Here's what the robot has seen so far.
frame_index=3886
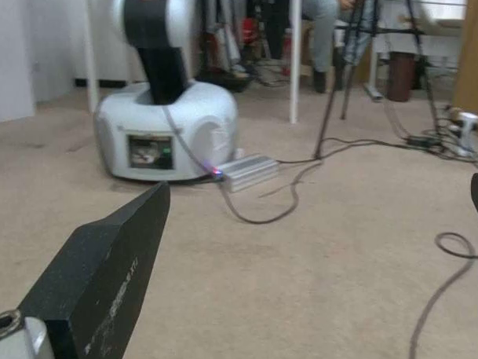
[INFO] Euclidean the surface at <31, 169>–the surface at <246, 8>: 2.162 metres.
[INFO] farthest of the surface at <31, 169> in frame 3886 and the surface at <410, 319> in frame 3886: The surface at <31, 169> in frame 3886.
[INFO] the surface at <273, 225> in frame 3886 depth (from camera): 1.185 metres.
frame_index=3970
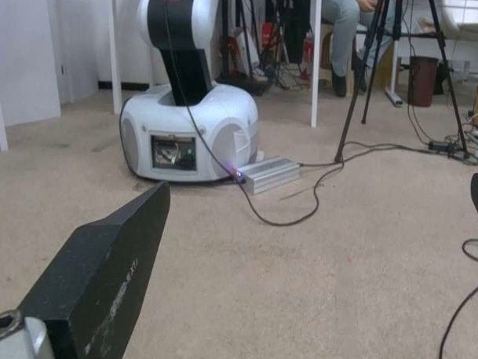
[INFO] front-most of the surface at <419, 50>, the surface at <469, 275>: The surface at <469, 275>.
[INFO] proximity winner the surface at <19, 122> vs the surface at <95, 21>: The surface at <19, 122>.
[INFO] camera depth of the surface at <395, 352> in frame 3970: 0.745 metres.
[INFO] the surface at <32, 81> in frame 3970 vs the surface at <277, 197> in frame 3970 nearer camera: The surface at <277, 197> in frame 3970.
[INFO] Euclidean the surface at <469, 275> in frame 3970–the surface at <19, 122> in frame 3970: 2.090 metres.
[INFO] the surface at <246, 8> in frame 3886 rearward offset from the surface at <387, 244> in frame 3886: 2.182 metres.
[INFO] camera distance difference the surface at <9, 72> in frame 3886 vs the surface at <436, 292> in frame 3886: 1.181 metres.
